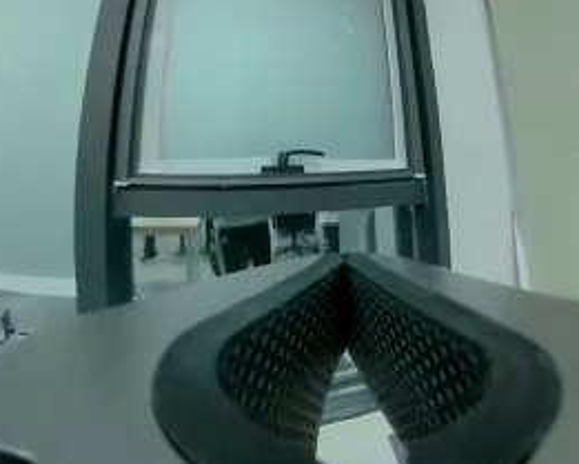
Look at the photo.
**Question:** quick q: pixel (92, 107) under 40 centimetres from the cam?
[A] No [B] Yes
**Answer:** [A]

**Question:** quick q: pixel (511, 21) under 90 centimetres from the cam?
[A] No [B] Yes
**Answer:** [B]

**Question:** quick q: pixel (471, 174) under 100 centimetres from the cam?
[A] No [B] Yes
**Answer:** [B]

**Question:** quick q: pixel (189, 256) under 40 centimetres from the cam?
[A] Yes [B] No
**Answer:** [B]

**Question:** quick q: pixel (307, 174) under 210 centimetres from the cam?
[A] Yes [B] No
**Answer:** [A]

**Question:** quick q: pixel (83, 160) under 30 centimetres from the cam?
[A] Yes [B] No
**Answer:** [B]

